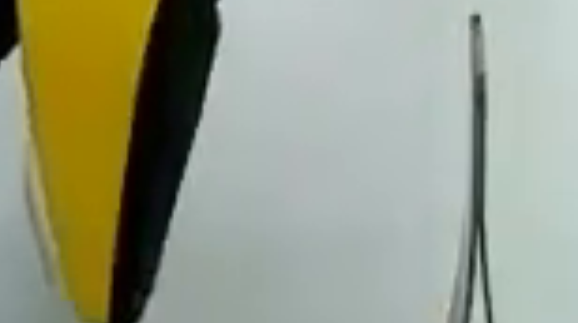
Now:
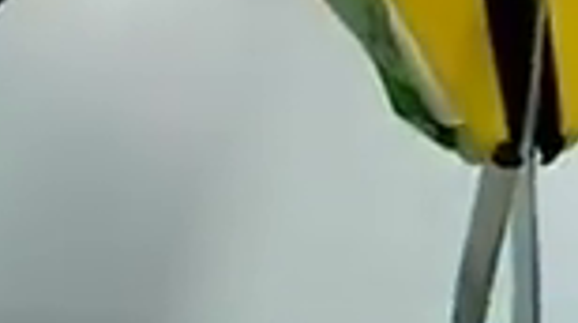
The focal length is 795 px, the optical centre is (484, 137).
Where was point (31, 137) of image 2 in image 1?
hidden
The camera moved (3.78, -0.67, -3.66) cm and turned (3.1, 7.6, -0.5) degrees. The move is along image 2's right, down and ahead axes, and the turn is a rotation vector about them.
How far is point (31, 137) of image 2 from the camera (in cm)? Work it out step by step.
Match in image 1: hidden, so can't triangulate
Depth ≈ 31.3 cm
